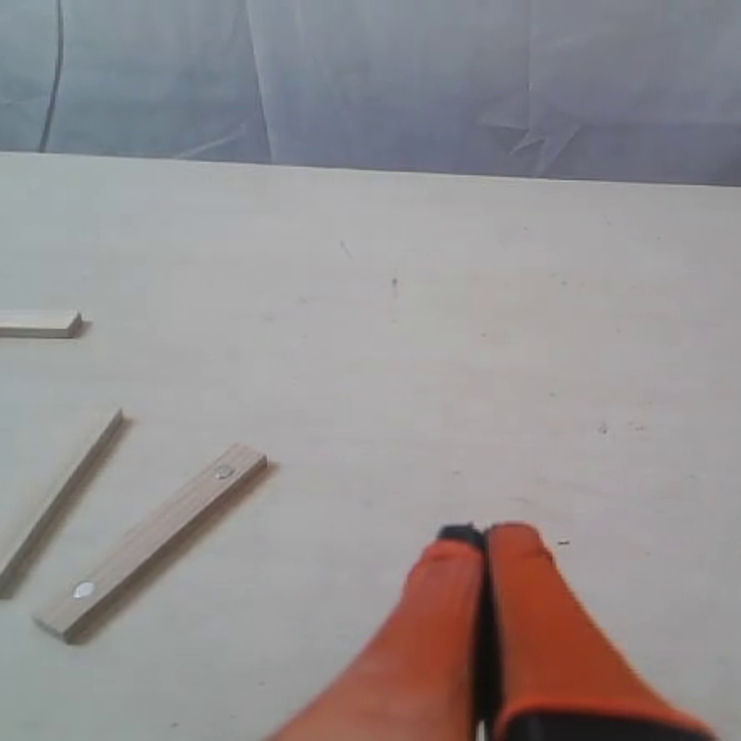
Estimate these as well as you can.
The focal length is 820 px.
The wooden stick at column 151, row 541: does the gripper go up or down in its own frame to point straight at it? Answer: Go down.
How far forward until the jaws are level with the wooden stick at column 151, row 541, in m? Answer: Looks like 0.196 meters.
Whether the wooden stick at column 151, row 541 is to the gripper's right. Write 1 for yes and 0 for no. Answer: 0
